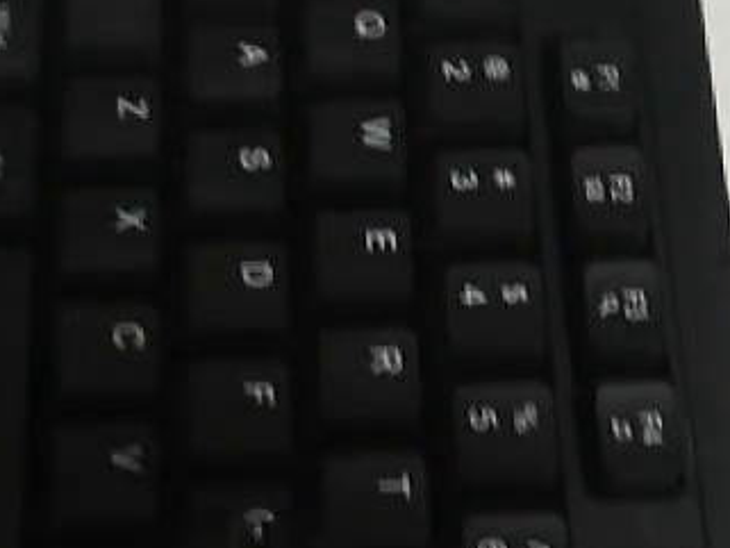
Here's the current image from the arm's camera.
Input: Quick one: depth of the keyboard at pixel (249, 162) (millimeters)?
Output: About 171 millimeters from the camera.
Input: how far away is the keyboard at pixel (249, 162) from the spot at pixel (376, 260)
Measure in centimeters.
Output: About 2.5 centimeters apart.
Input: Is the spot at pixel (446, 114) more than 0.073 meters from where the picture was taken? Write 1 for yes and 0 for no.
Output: 1
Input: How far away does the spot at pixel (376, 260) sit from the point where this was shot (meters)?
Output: I'd say 0.168 meters.
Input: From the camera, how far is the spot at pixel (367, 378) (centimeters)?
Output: Roughly 16.1 centimeters from the viewpoint.
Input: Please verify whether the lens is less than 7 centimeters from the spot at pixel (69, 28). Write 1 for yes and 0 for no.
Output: 0
